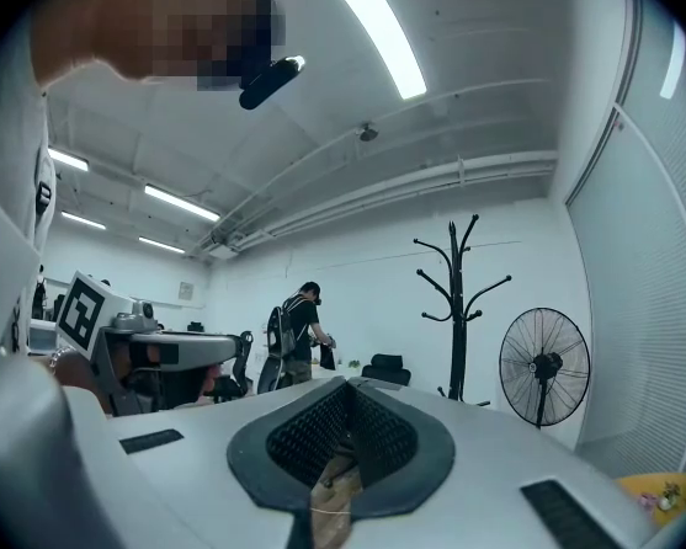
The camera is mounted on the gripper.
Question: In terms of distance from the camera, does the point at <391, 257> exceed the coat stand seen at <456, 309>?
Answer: Yep

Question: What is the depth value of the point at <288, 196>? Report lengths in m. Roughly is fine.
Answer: About 3.07 meters

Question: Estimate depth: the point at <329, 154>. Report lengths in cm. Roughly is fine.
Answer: About 236 centimeters

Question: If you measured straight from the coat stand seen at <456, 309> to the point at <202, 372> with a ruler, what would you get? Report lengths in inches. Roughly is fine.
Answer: About 28 inches

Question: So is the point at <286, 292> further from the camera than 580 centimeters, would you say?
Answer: Nope

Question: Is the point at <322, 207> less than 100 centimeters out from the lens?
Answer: Nope

